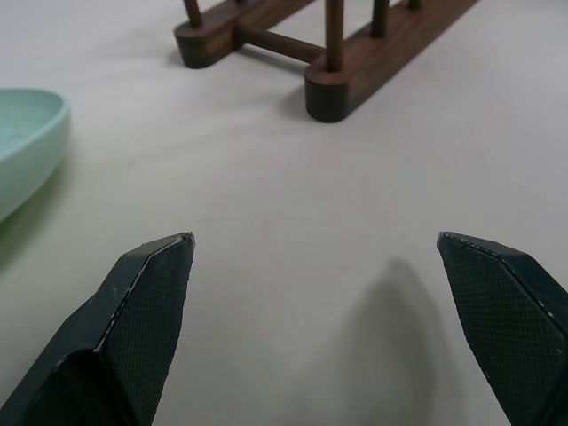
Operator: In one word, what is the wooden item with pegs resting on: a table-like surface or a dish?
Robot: Surface
Operator: What is the distance between the camera and the surface at 426,406? Answer in a sentence.
Robot: I'd say 87 mm.
Operator: I need the actual distance from the surface at 382,319 to the rack at 354,62, not the on-screen one. Tell me briefly.
Robot: Best guess: 123 mm.
Operator: Tell me how far into the scene the rack at 354,62 sits, measured from the camera. Tell me briefly.
Robot: Looks like 168 mm.
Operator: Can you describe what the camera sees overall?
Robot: Two dark, textured gripper fingers reach in from the lower corners above a plain, pale surface. A dark wooden rack with upright pegs stands at the top, and part of a light green dish shows at the left edge.
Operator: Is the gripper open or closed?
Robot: The gripper is open.
